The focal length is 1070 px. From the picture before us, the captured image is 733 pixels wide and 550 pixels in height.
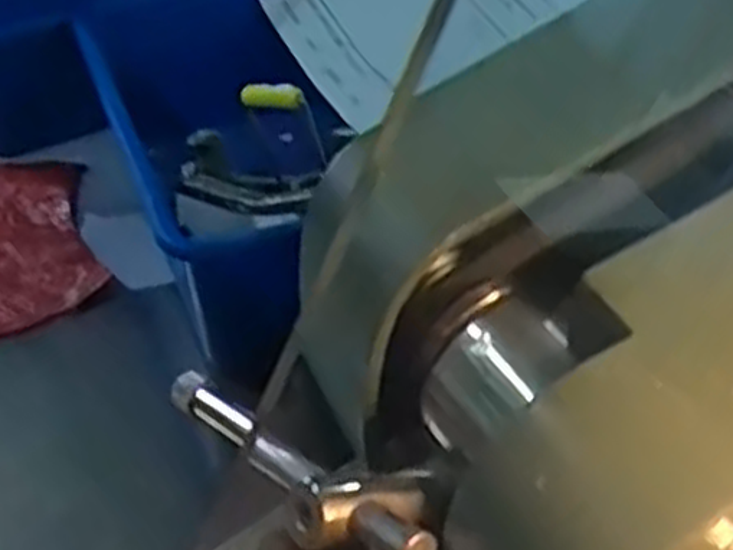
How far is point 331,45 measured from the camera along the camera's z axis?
36.8cm

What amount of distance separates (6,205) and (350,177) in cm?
25.6

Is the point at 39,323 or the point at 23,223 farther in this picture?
the point at 23,223

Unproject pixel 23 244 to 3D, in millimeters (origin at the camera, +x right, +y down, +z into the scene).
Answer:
(-129, -12, 399)

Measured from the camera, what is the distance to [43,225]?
405 mm

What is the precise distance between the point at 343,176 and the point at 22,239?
0.799ft

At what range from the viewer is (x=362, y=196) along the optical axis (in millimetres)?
191

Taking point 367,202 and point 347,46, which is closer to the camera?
point 367,202

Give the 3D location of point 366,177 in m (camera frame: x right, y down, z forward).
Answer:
(0.000, -0.017, 0.190)

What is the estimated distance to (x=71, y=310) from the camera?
36.7 cm

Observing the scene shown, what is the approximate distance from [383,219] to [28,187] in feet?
0.84

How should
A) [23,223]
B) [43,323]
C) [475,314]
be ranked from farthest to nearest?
[23,223], [43,323], [475,314]

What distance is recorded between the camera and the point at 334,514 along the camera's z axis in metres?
0.16

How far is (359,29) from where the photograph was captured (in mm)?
379

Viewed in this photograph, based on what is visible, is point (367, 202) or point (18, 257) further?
point (18, 257)

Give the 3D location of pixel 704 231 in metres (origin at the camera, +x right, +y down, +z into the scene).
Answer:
(0.053, -0.007, 0.168)

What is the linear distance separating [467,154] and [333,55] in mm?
179

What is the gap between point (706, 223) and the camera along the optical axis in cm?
16.8

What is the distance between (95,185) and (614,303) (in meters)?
0.30

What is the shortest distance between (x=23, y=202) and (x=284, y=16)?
0.13 meters

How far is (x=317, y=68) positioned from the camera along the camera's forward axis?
359 mm

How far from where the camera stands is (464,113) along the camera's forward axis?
0.20 metres

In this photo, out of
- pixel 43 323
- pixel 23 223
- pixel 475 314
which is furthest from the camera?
pixel 23 223
